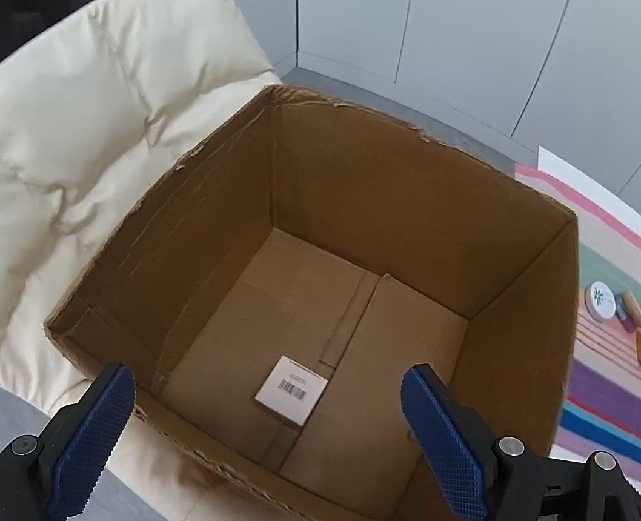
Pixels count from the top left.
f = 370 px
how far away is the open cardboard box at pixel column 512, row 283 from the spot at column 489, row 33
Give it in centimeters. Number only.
97.4
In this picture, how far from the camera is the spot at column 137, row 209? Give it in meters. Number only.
0.217
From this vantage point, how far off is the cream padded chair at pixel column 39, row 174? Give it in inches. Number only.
10.4
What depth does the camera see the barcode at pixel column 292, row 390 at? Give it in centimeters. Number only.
32.7
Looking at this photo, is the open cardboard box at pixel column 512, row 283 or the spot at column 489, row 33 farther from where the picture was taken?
spot at column 489, row 33
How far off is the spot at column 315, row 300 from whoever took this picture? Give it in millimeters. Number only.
431
